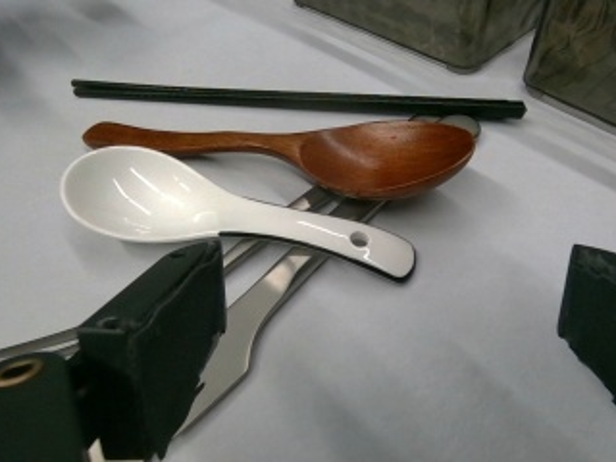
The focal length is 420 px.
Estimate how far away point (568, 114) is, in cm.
19.0
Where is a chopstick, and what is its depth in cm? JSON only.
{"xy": [487, 110], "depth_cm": 18.6}
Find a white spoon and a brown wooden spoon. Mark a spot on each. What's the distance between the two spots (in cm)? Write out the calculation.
White spoon: at (135, 195), depth ≈ 16.2 cm
Brown wooden spoon: at (380, 160), depth ≈ 15.2 cm
Difference across the image ≈ 9.5 cm
Depth difference = 16.2 - 15.2 = 1.0 cm
Distance = sqrt(difference across the image^2 + depth difference^2) = sqrt(9.5^2 + 1.0^2) = 9.6 cm
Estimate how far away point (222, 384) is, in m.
0.123
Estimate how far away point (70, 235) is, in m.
0.170
